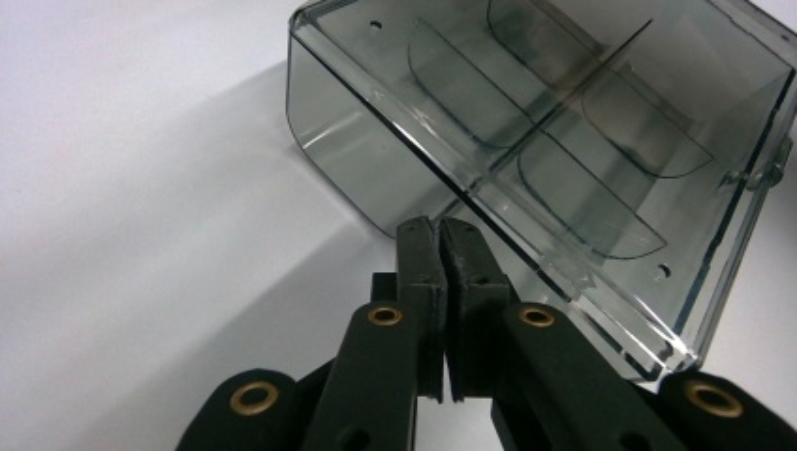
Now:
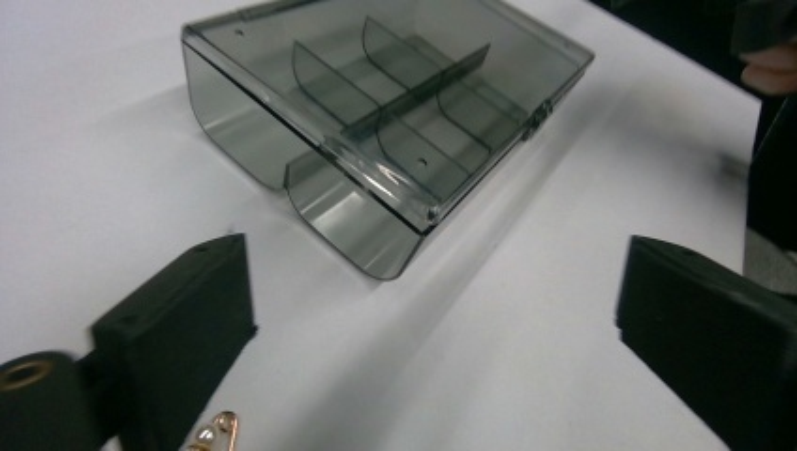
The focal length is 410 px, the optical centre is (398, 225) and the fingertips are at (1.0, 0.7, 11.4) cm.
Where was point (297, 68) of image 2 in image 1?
[412, 48]
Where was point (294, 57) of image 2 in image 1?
[411, 33]
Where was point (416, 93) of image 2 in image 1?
[561, 89]
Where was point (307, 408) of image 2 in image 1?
out of view
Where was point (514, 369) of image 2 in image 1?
out of view
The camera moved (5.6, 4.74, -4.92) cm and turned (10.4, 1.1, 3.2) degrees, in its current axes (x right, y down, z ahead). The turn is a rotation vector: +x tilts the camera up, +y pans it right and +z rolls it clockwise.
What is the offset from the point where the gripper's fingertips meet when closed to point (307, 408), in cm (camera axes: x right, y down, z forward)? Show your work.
Match in image 1: out of view, so can't triangulate
Depth by eye ≈ 13.8 cm
Right of the camera = (x - centre x) * depth / focal length = (307 - 398) * 13.8 / 410 = -3.1 cm
Down from the camera = (y - centre y) * depth / focal length = (408 - 225) * 13.8 / 410 = 6.2 cm
From the fingertips = (right, down, depth) - fingertips = (-3.1, 6.2, 13.8) - (1.0, 0.7, 11.4) = (-4.1, 5.5, 2.4) cm
Is that point where the fingertips would close? no
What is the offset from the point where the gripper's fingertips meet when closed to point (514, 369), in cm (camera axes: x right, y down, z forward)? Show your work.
Match in image 1: out of view, so can't triangulate
Depth by eye ≈ 16.9 cm
Right of the camera = (x - centre x) * depth / focal length = (514 - 398) * 16.9 / 410 = 4.8 cm
Down from the camera = (y - centre y) * depth / focal length = (369 - 225) * 16.9 / 410 = 5.9 cm
From the fingertips = (right, down, depth) - fingertips = (4.8, 5.9, 16.9) - (1.0, 0.7, 11.4) = (3.8, 5.2, 5.5) cm
Is that point where the fingertips would close? no
